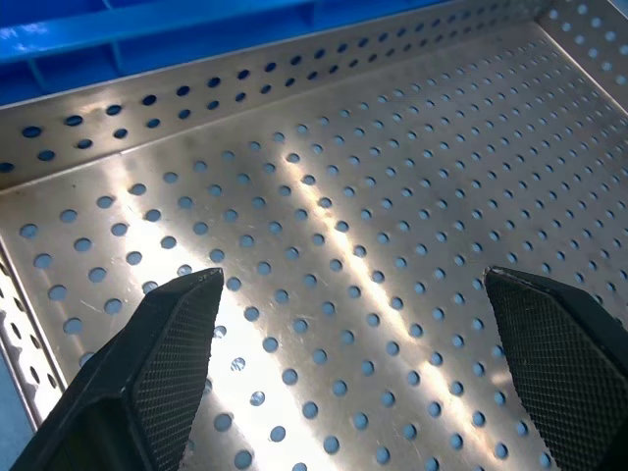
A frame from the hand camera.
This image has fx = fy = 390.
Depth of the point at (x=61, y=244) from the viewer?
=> About 163 mm.
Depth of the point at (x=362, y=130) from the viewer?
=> About 235 mm.
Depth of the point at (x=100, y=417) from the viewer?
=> About 57 mm.
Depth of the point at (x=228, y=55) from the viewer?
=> About 174 mm.
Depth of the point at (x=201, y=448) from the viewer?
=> About 146 mm.
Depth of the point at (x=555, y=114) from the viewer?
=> About 291 mm.
